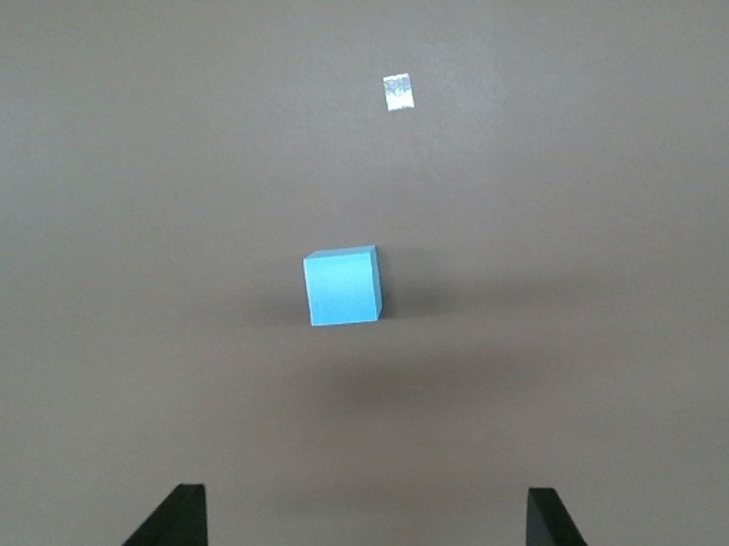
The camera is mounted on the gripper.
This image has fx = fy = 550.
fingertip distance (the blue block): 13.2 in
